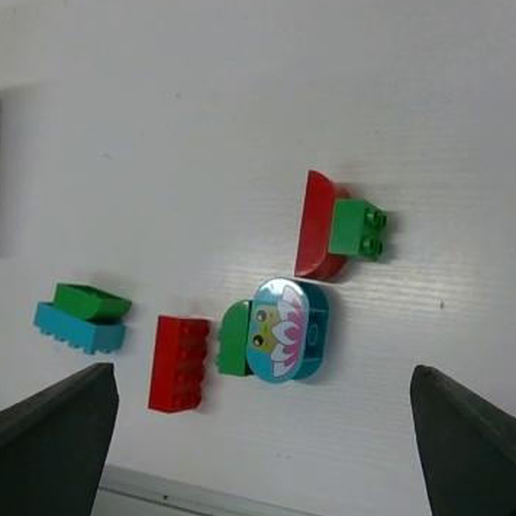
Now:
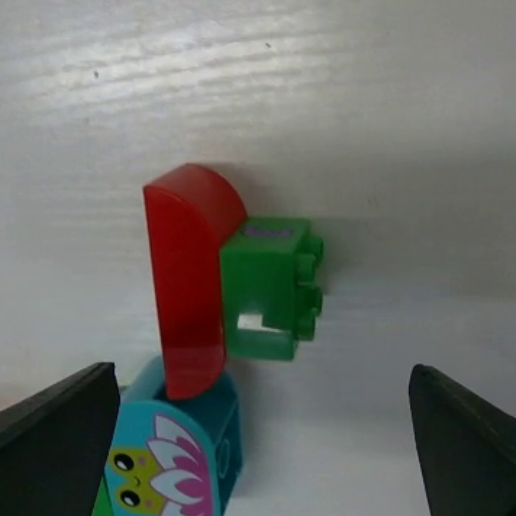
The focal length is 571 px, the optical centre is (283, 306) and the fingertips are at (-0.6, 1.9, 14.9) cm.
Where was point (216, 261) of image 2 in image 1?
[333, 204]
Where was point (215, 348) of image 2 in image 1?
[322, 249]
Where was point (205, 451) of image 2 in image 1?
[305, 311]
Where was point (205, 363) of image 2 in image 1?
[315, 258]
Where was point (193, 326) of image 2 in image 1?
[314, 238]
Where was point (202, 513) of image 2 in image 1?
[293, 352]
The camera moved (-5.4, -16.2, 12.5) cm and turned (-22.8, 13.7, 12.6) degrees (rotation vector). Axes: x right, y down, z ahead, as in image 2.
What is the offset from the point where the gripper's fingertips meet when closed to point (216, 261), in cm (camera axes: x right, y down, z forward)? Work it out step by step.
Match in image 1: (333, 204)
Lens distortion: small
Without the rotation = (333, 204) rotated by (22.8, -13.7, -12.6) degrees = (135, -60)
Disparity in y = -60 - 261 = -321 px
Pixels from centre = -60 - 306 = -366 px
Depth = (focal length · move down - pixels from centre · move ahead) / disparity = (571 · (-16.2) - (-366) · 12.5) / (-321) = (-9250.2 - (-4575)) / (-321) = -4675.2 / (-321) = 14.6 cm
Right of the camera = (x - centre x) · depth / focal length = (216 - 283) · 14.6 / 571 = -1.7 cm
Down from the camera = (y - centre y) · depth / focal length = (261 - 306) · 14.6 / 571 = -1.2 cm
From the fingertips = (right, down, depth) - fingertips = (-1.7, -1.2, 14.6) - (-0.6, 1.9, 14.9) = (-1.1, -3.1, -0.3) cm
Between the fingers? no
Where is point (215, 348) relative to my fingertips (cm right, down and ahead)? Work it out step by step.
Match in image 1: (322, 249)
Lens distortion: small
Without the rotation = (322, 249) rotated by (22.8, -13.7, -12.6) degrees = (136, 1)
Disparity in y = 1 - 348 = -347 px
Pixels from centre = 1 - 306 = -305 px
Depth = (focal length · move down - pixels from centre · move ahead) / disparity = (571 · (-16.2) - (-305) · 12.5) / (-347) = (-9250.2 - (-3812.5)) / (-347) = -5437.7 / (-347) = 15.7 cm
Right of the camera = (x - centre x) · depth / focal length = (215 - 283) · 15.7 / 571 = -1.9 cm
Down from the camera = (y - centre y) · depth / focal length = (348 - 306) · 15.7 / 571 = 1.2 cm
From the fingertips = (right, down, depth) - fingertips = (-1.9, 1.2, 15.7) - (-0.6, 1.9, 14.9) = (-1.3, -0.7, 0.8) cm
Between the fingers? maybe
